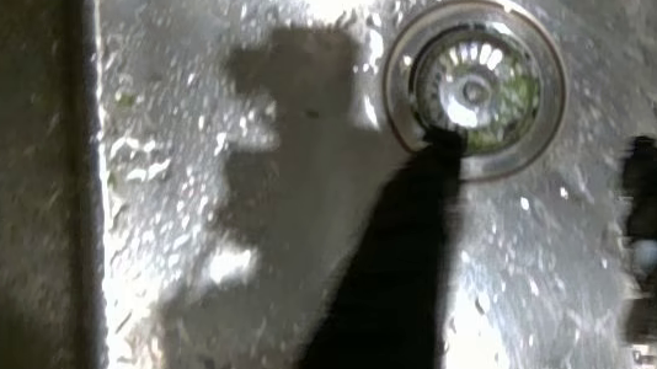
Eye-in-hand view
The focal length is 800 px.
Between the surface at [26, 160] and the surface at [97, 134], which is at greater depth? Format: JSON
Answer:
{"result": "surface at [97, 134]"}
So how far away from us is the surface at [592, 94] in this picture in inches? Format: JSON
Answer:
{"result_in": 20.4}
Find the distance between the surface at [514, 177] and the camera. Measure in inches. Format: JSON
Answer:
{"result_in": 20.2}
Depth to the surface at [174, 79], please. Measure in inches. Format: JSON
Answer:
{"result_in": 20.0}
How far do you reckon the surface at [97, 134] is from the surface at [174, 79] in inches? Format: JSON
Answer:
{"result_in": 2.2}
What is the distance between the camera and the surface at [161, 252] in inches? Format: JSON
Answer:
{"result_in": 19.7}
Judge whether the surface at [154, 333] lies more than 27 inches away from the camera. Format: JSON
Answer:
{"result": false}
